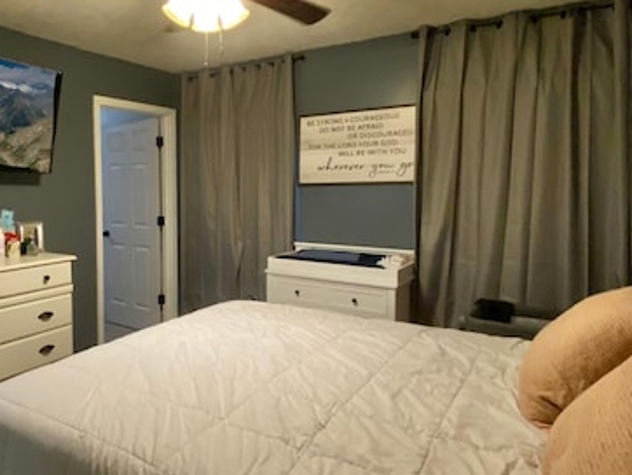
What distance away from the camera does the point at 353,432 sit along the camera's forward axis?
1.38 meters

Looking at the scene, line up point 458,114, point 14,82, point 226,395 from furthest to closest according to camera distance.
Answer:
point 458,114 → point 14,82 → point 226,395

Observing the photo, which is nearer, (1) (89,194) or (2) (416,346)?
(2) (416,346)

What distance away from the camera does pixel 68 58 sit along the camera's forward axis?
12.2ft

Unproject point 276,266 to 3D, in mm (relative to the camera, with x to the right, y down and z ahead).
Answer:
(-284, 204, 3820)

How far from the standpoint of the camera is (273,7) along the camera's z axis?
2.30 metres

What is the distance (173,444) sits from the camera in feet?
4.02

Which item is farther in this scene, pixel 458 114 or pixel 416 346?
pixel 458 114

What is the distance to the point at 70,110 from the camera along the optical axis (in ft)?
12.2

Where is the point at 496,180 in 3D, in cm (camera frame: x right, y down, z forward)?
(104, -32, 355)

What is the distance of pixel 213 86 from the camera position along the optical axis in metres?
4.49

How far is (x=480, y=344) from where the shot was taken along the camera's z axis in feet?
7.43

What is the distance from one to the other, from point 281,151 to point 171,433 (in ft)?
10.3

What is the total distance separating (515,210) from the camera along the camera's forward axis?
350 cm

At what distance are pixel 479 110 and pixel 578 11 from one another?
0.67 m

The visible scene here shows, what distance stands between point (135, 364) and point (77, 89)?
271 cm

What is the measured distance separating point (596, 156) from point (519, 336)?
115 centimetres

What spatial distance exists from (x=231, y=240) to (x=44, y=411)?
10.1 feet

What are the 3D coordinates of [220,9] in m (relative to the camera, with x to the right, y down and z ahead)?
(-0.38, -0.89, 2.22)

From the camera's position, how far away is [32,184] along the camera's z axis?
3484mm

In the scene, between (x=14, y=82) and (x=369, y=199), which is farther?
(x=369, y=199)

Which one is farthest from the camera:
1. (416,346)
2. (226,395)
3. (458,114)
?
(458,114)

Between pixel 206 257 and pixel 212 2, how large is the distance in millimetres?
2631
